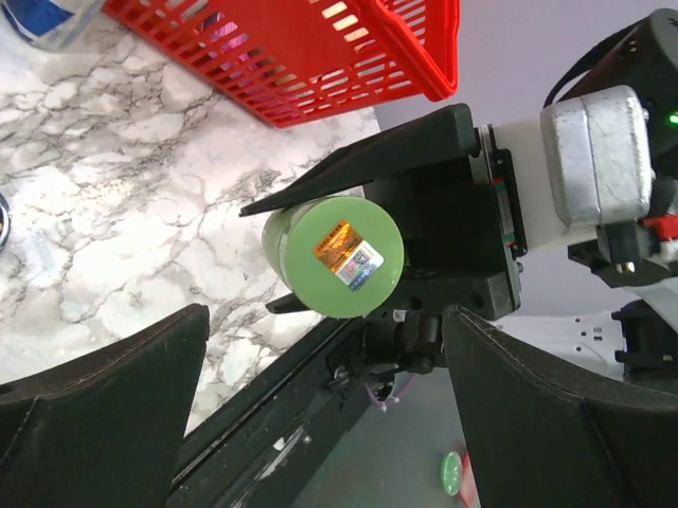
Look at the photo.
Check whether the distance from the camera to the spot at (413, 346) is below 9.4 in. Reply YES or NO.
NO
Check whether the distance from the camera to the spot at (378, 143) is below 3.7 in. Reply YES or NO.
NO
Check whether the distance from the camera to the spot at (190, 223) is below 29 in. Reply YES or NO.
YES
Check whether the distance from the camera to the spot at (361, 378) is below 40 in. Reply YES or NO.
YES
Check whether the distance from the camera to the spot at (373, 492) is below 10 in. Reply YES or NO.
NO
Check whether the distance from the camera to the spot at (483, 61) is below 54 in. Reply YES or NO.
YES
